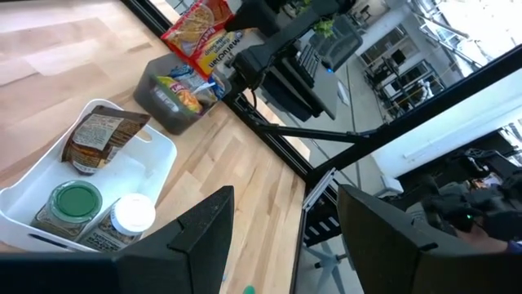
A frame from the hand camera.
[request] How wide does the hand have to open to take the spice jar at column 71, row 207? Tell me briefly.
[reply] My estimate is 4.0 centimeters.
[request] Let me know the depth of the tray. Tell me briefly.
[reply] Roughly 43.3 centimeters from the viewpoint.
